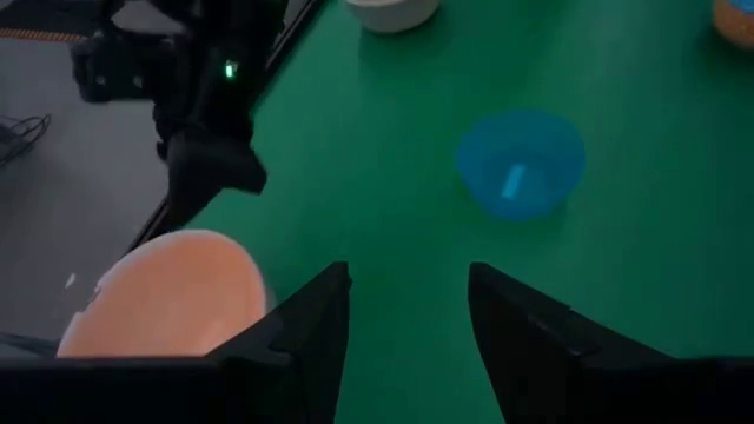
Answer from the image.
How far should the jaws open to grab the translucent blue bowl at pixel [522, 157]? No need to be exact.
roughly 12 centimetres
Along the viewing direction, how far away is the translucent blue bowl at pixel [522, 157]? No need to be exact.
Looks like 42 centimetres.
